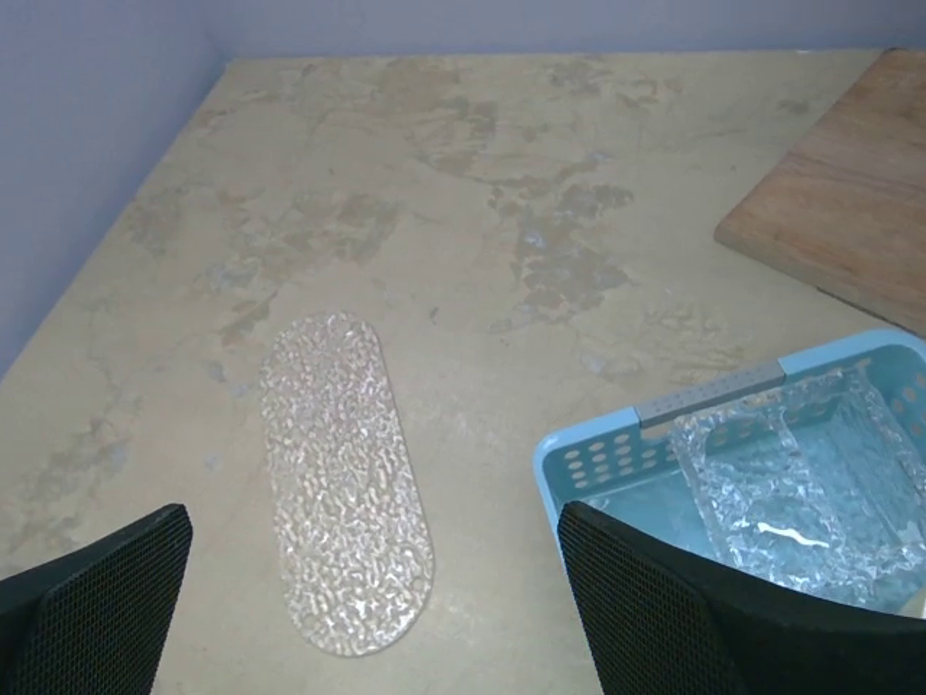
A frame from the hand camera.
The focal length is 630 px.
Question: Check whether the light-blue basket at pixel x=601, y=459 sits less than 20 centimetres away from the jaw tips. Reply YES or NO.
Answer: NO

